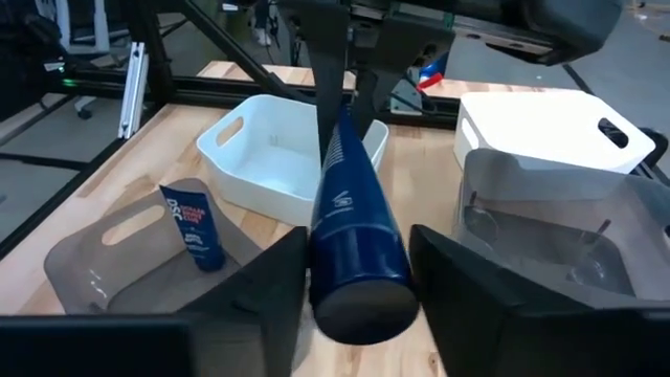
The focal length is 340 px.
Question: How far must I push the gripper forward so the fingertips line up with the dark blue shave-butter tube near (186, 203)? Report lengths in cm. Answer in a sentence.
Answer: To be level with the dark blue shave-butter tube near (186, 203), the gripper must still advance 17.2 cm.

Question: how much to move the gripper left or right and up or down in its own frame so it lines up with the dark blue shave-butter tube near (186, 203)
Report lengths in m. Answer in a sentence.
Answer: Aligning the claw with the dark blue shave-butter tube near (186, 203) in the gripper's own frame takes 0.137 m left and 0.062 m down.

